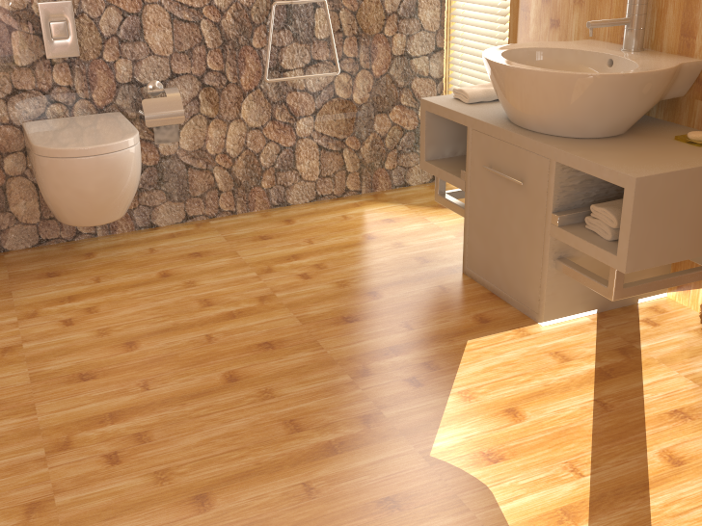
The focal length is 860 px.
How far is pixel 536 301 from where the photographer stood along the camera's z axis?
269 centimetres

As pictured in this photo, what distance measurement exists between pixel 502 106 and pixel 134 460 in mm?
1572

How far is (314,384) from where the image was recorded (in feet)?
7.80

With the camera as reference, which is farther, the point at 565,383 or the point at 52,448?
the point at 565,383

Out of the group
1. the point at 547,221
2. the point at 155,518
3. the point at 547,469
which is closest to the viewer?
the point at 155,518

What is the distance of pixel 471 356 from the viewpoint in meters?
2.51

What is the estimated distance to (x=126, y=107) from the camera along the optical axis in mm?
3349

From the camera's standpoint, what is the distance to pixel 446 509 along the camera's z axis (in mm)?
1876

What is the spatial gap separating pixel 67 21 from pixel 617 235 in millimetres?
2096

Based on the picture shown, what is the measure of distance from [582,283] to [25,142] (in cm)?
208

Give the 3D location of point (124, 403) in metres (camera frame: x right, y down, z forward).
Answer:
(-0.62, 0.38, 2.31)

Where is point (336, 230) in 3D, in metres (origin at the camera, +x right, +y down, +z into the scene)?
(-0.06, -0.13, 3.52)

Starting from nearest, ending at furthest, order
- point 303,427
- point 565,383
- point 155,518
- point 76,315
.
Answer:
1. point 155,518
2. point 303,427
3. point 565,383
4. point 76,315

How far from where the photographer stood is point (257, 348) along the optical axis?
8.48 ft

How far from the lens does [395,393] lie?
233 cm

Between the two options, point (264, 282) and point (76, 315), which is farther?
point (264, 282)

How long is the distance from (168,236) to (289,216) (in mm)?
532

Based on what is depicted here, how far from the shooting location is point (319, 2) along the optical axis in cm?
353

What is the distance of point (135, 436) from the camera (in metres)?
2.16

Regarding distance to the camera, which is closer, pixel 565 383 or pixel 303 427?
pixel 303 427

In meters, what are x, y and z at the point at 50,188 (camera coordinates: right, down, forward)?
(-1.04, -0.26, 2.93)

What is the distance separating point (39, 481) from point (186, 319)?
0.88 m

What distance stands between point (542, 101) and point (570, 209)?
329 mm
